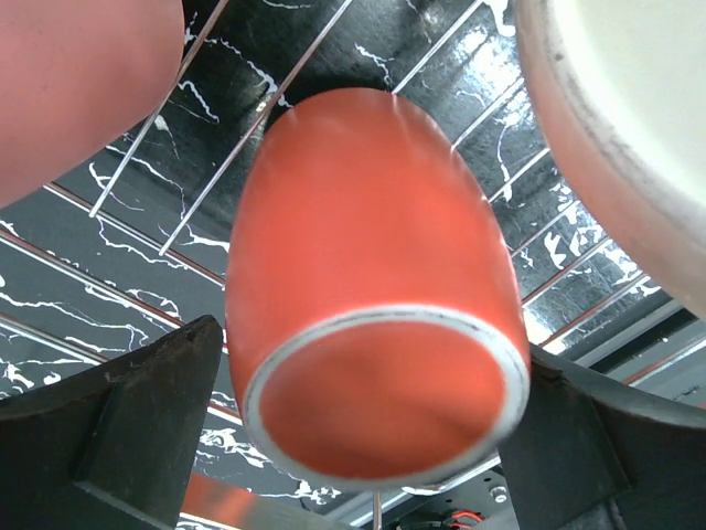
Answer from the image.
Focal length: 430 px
In this photo, of the pink dish at (77, 88) and the spot at (118, 230), the one closer to the camera is the pink dish at (77, 88).
In this image, the depth of the mug at (370, 310) is roughly 7.1 cm.
Between the spot at (53, 451) and the spot at (378, 144), the one that lies farther from the camera is the spot at (378, 144).
